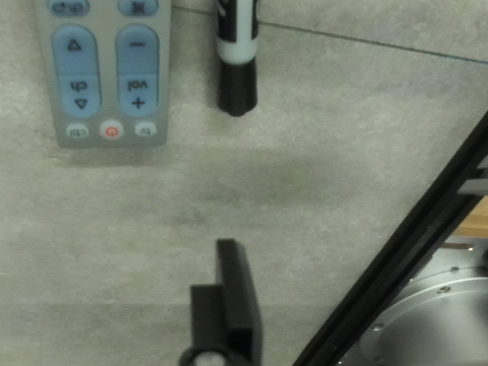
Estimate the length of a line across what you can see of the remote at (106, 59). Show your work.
Physical size ≈ 4.6 cm
Opposite edges: (43, 59), (169, 59)
Size in the image = 169 − 43 = 126 px
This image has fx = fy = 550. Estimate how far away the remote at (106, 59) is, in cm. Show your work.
Distance from the camera = focal length × physical size ÷ size in the image = 550 × 4.6 ÷ 126 = 20.1 cm
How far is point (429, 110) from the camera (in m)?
0.267
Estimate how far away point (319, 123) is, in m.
0.265
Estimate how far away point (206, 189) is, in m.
0.291
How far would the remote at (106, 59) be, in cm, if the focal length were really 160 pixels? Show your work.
Distance from the camera = focal length × physical size ÷ size in the image = 160 × 4.6 ÷ 126 = 5.8 cm
